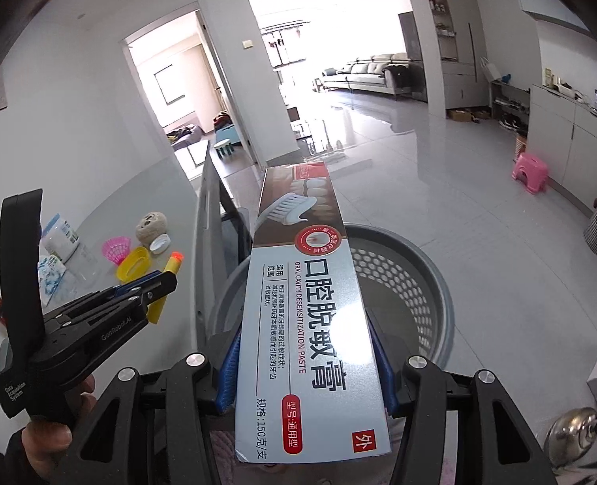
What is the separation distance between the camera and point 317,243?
0.403 ft

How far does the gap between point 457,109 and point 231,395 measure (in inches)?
153.58

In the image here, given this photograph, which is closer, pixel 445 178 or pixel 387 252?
pixel 387 252

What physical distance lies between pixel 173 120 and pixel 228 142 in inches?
129.03

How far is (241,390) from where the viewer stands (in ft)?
0.236

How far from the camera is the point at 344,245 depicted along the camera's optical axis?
0.120 m

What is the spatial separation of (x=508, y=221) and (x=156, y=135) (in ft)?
9.721

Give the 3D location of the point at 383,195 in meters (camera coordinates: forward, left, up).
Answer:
(1.582, -0.579, 0.327)

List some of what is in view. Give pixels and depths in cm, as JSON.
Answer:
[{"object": "toothpaste box", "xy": [305, 324], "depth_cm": 9.0}]

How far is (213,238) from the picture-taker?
0.432 metres

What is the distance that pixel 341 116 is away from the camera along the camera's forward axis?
336.4 centimetres

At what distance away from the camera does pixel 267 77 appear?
1.877 meters

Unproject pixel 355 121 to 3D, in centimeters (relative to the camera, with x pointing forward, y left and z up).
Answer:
(302.0, -77.6, 169.4)

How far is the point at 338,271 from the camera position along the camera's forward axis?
108mm

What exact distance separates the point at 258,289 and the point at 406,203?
1560mm

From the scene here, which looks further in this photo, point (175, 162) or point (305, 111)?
point (305, 111)

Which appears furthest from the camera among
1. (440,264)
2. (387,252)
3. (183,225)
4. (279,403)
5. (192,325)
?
(440,264)

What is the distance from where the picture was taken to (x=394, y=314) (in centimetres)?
31.4
